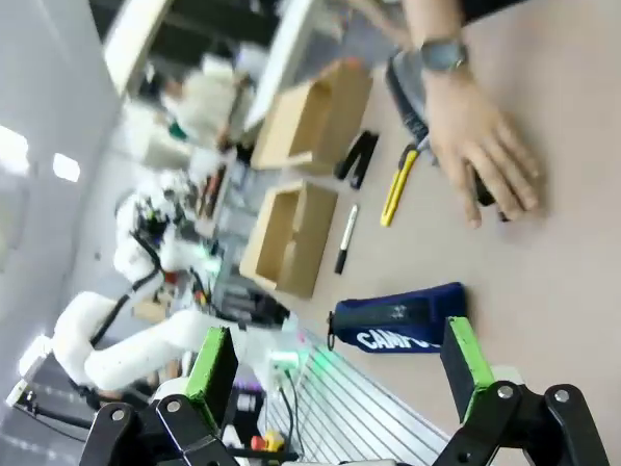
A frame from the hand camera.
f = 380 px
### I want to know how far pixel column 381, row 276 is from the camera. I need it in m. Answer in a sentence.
The z-distance from the camera to pixel column 381, row 276 is 0.600 m.

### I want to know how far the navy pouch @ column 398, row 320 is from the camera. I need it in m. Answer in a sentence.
The z-distance from the camera to the navy pouch @ column 398, row 320 is 0.411 m.

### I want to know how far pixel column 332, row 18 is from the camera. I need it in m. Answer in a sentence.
The z-distance from the camera to pixel column 332, row 18 is 3.918 m.

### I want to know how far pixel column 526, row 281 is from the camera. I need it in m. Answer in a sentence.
The z-distance from the camera to pixel column 526, row 281 is 0.351 m.

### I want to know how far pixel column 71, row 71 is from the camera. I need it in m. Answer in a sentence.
The z-distance from the camera to pixel column 71, row 71 is 3.098 m.

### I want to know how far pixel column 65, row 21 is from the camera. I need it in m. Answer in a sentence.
The z-distance from the camera to pixel column 65, row 21 is 2.453 m.

